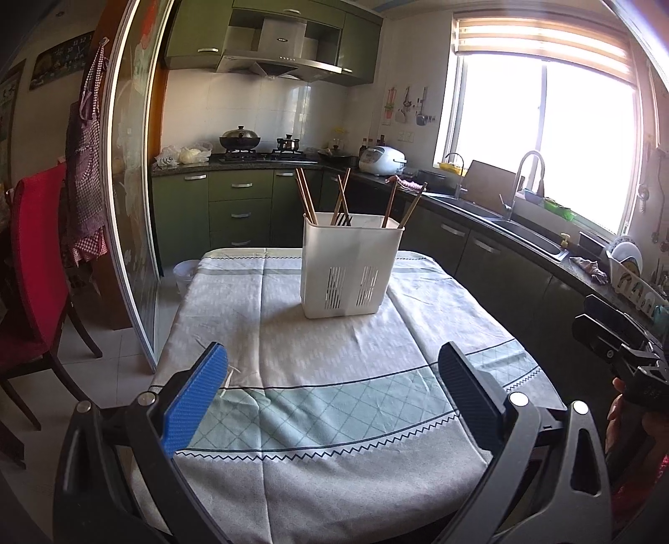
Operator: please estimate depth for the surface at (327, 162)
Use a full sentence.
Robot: In this image, the depth of the surface at (327, 162) is roughly 194.8 cm.
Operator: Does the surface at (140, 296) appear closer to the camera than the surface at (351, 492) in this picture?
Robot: nope
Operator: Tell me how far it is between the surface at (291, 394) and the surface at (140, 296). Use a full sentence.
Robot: From the surface at (291, 394) to the surface at (140, 296) it is 107.2 cm.
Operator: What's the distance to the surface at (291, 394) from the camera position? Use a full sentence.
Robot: The z-distance from the camera to the surface at (291, 394) is 27.8 cm.
